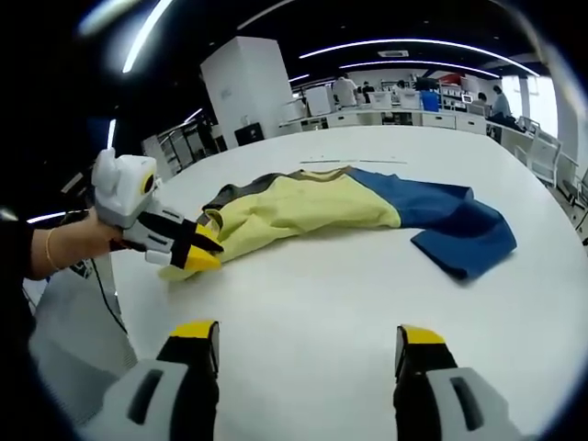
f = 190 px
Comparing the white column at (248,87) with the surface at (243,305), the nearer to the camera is the surface at (243,305).
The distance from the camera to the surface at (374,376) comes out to 10.6 centimeters.
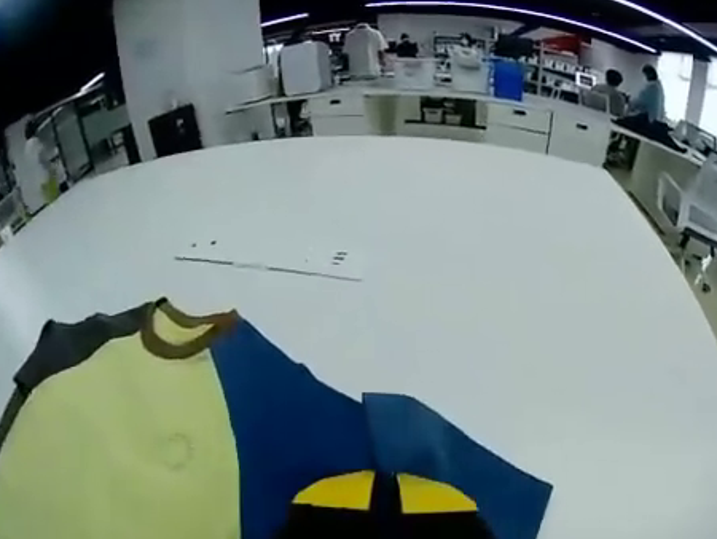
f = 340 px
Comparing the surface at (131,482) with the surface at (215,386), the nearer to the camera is the surface at (131,482).
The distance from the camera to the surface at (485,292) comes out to 32.0 centimeters.
